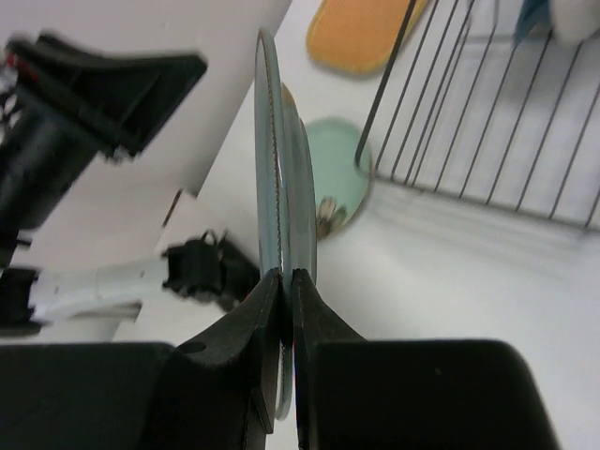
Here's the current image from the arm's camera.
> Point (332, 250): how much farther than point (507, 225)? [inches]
~5.5 inches
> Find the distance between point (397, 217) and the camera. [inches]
~18.9 inches
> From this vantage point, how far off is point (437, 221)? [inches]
~17.6 inches
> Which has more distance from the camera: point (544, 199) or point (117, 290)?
point (117, 290)
